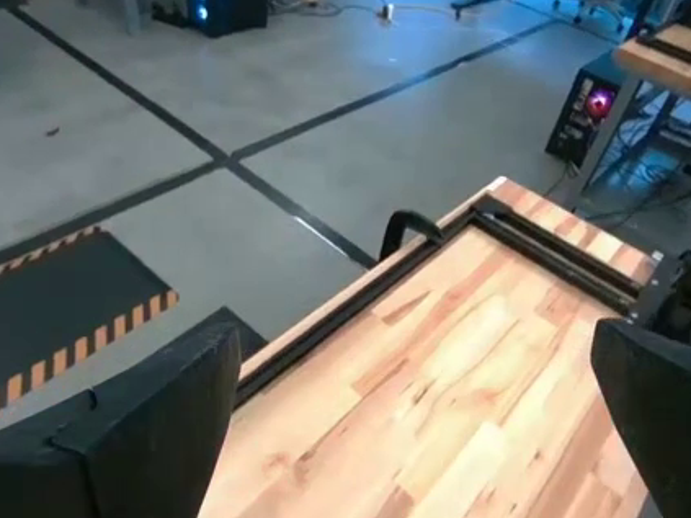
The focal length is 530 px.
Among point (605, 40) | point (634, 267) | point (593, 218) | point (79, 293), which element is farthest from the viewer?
point (605, 40)

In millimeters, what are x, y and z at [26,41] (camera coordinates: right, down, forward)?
(-1896, -1297, 3198)

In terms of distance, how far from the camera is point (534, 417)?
0.69 m

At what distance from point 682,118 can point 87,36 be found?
11.818ft

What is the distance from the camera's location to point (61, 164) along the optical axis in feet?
7.86

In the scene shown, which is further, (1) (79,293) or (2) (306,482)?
(1) (79,293)

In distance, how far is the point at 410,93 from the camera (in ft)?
11.03

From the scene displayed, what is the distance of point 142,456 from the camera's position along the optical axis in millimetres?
72

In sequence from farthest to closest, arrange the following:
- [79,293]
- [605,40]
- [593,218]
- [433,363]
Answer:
[605,40], [593,218], [79,293], [433,363]

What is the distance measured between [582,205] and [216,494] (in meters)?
2.40

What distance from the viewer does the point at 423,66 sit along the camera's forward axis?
3.69 meters

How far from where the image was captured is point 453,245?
36.28 inches

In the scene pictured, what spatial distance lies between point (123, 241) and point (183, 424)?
2172 millimetres

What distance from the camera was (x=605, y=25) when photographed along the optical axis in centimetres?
467.3

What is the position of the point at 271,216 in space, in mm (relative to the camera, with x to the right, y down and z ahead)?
(-315, -185, 2311)

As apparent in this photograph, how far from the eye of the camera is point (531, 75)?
3.82m

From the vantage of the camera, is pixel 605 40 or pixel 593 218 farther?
pixel 605 40

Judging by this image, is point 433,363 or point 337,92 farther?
point 337,92

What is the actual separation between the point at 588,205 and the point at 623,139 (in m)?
0.59

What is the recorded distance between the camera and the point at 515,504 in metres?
0.60

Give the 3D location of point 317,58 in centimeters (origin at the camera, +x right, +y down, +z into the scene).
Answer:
(-18.5, -136.3, 358.0)

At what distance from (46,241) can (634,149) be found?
9.156 feet

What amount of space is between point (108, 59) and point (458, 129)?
83.65 inches
